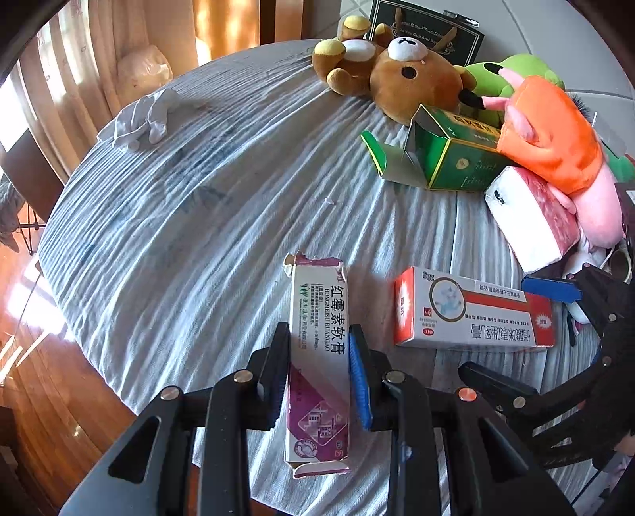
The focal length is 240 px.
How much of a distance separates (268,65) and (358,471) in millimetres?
520

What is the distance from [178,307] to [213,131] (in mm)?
183

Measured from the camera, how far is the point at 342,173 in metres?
0.19

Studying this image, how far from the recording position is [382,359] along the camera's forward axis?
90mm

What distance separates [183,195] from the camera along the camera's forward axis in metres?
0.17

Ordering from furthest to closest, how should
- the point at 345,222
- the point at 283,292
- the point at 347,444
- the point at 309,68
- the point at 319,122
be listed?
the point at 309,68 → the point at 319,122 → the point at 345,222 → the point at 283,292 → the point at 347,444

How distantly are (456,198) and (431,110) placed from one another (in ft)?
0.27

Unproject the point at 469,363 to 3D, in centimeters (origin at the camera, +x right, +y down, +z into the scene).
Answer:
(9.5, 6.0, 12.0)

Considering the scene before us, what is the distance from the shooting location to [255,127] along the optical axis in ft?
0.69

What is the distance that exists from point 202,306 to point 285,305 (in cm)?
5.0

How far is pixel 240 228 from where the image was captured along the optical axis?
15.7cm

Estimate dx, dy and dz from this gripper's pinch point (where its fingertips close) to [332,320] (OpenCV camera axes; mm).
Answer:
(8, -10, -22)

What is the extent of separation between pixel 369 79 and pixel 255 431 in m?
0.33

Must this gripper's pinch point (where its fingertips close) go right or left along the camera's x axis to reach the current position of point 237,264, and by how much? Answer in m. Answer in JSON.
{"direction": "left", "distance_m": 0.048}

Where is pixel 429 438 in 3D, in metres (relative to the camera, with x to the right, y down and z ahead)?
(0.029, 0.044, 0.047)

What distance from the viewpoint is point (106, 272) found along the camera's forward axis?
133mm

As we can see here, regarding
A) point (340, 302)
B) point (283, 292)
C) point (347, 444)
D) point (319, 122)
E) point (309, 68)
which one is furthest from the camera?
point (309, 68)

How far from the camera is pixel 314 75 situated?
0.965ft

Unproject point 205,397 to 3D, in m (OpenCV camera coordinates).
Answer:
(-0.037, 0.044, 0.068)

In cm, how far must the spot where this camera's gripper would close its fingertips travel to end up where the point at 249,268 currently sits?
5.4

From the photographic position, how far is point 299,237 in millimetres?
157

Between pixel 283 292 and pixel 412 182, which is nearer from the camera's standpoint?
pixel 283 292

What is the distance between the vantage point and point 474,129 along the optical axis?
164mm

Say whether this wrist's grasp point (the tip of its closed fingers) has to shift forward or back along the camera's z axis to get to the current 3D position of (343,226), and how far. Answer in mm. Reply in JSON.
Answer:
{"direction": "forward", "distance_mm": 33}

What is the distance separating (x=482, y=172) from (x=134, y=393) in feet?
1.05

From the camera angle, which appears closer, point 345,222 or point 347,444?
point 347,444

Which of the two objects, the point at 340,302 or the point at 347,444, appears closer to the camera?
the point at 347,444
